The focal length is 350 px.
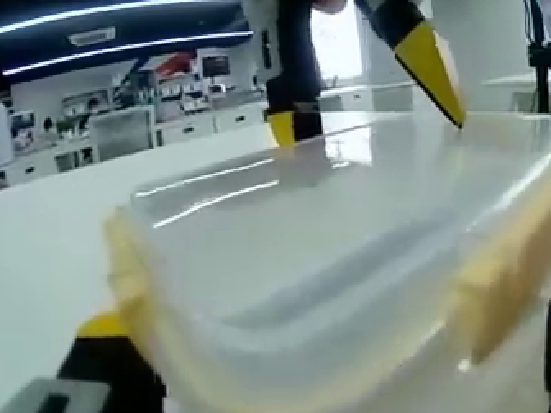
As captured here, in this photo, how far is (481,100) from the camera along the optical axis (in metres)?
4.168

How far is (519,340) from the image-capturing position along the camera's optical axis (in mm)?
114

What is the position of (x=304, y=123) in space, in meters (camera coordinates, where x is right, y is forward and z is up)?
(0.017, 0.211, 0.051)

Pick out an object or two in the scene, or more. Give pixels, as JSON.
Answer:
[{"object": "storage box", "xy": [356, 297]}, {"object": "lid", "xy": [340, 231]}]

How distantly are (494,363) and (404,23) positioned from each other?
164 millimetres

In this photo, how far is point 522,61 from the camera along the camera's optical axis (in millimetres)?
3475

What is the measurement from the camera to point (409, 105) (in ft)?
12.716

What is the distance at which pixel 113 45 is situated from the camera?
4.938m

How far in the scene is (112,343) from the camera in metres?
0.086

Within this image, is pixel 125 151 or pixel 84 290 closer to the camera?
pixel 84 290

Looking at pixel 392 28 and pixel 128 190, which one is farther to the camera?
pixel 128 190

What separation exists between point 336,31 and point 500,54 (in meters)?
2.465

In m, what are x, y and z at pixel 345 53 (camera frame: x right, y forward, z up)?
(0.971, 4.611, 2.224)

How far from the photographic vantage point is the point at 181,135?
2.335 metres

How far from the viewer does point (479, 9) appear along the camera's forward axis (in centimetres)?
370.9

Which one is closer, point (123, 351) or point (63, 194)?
point (123, 351)

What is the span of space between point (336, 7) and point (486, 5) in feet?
17.057

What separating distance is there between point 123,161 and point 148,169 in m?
0.230
